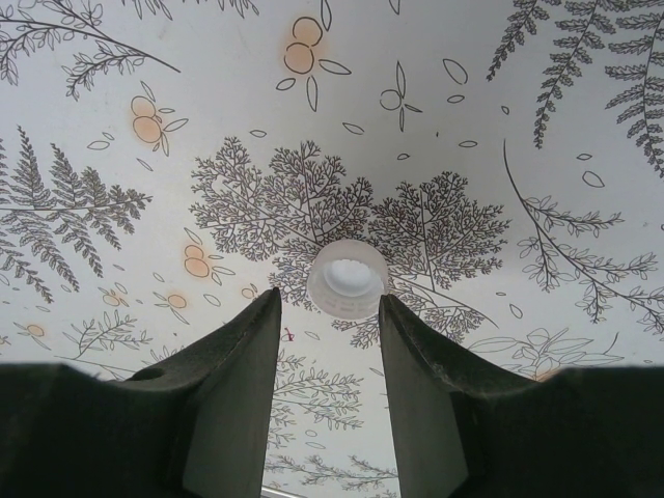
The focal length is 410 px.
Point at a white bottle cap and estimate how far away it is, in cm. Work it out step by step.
Pixel: (347, 282)
Edges: (331, 315), (367, 243)
Apparent size = √((367 − 331)² + (315 − 243)²) = 80 px
Physical size ≈ 3.4 cm
Depth = focal length × physical size ÷ apparent size = 410 × 3.4 ÷ 80 = 17.4 cm
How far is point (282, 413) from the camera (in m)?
0.222
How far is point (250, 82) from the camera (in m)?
0.133
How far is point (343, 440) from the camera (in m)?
0.228
